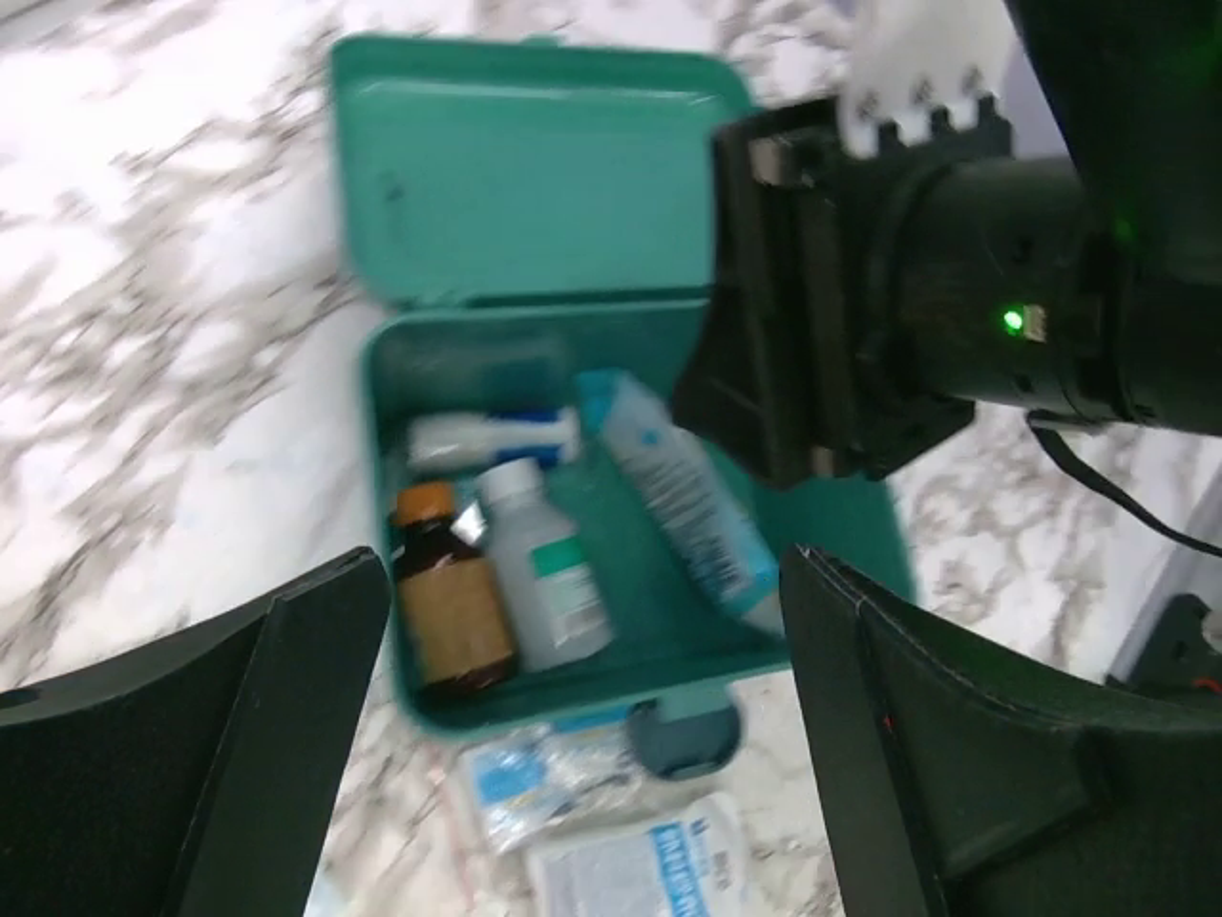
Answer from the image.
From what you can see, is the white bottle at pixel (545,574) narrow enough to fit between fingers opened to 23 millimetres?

No.

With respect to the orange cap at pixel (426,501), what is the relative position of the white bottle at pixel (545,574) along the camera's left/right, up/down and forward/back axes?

Right by 56 millimetres / down by 34 millimetres / back by 1 millimetre.

